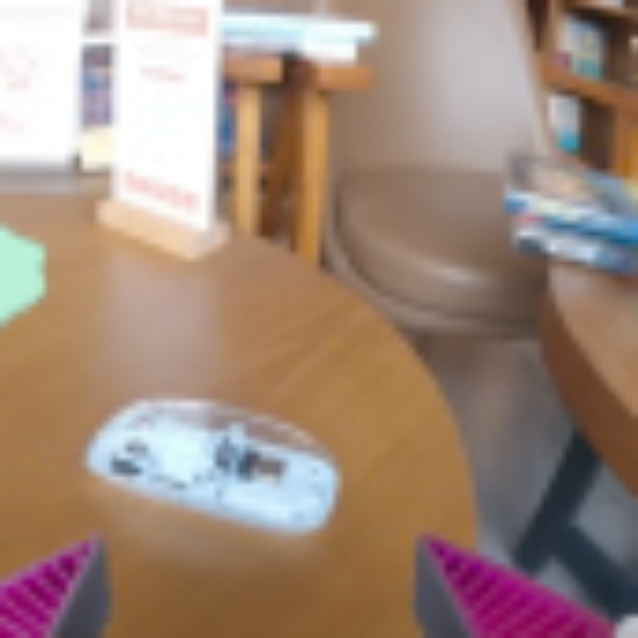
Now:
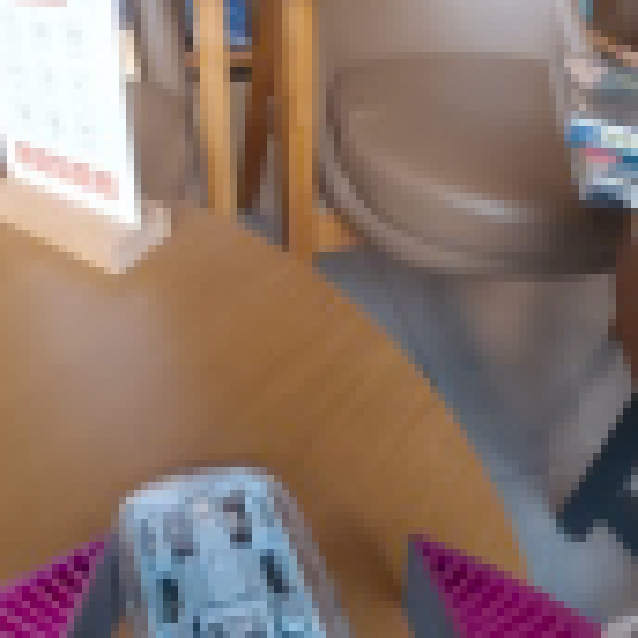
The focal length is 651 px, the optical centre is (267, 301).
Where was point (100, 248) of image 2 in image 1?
[180, 241]
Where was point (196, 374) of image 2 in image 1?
[247, 311]
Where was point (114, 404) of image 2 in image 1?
[195, 320]
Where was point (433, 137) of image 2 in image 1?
[416, 225]
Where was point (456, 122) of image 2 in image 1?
[435, 216]
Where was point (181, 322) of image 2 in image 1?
[236, 287]
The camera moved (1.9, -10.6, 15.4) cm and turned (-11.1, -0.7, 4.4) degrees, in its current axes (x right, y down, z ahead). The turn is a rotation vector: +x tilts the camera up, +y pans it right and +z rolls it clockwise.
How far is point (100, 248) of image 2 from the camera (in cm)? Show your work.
Match in image 1: (180, 241)
Lens distortion: small
Without the rotation = (180, 241) rotated by (11.1, 0.7, -4.4) degrees = (176, 117)
Disparity in y = 117 - 248 = -131 px
Pixels from centre = 117 - 301 = -184 px
Depth = (focal length × move down - pixels from centre × move ahead) / disparity = (651 × (-10.6) - (-184) × 15.4) / (-131) = (-6900.6 - (-2833.6)) / (-131) = -4067 / (-131) = 31.0 cm
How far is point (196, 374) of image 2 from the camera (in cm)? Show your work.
Match in image 1: (247, 311)
Lens distortion: small
Without the rotation = (247, 311) rotated by (11.1, 0.7, -4.4) degrees = (251, 185)
Disparity in y = 185 - 374 = -189 px
Pixels from centre = 185 - 301 = -116 px
Depth = (focal length × move down - pixels from centre × move ahead) / disparity = (651 × (-10.6) - (-116) × 15.4) / (-189) = (-6900.6 - (-1786.4)) / (-189) = -5114.2 / (-189) = 27.1 cm
